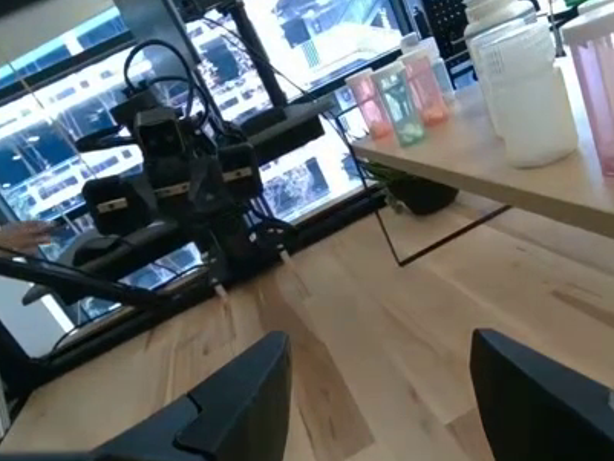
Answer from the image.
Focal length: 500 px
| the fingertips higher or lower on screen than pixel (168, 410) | higher |
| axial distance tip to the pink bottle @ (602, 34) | 10 centimetres |
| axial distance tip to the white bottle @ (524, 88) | 14 centimetres |
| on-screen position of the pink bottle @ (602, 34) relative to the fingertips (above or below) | above |
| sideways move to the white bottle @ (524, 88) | right: 7 centimetres |
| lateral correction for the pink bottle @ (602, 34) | right |
